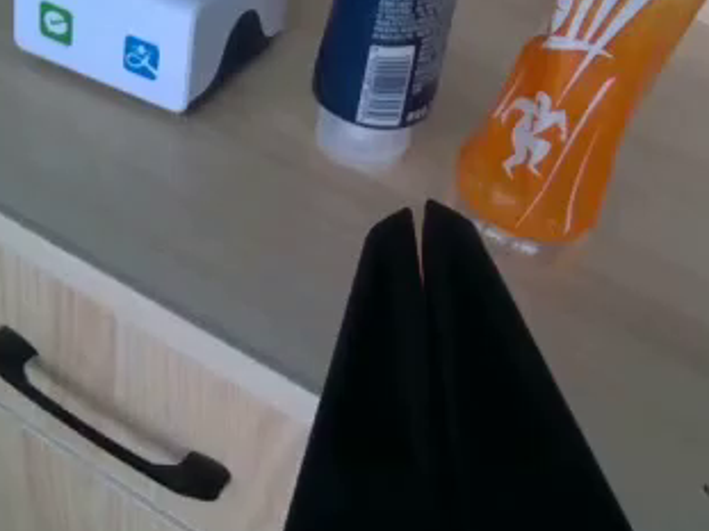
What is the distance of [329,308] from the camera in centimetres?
31.3

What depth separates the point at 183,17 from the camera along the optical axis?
331mm

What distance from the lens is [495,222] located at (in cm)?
32.2

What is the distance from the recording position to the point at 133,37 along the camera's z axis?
1.129 feet

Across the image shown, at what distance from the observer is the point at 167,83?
0.350m

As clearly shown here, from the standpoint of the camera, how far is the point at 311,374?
287 mm
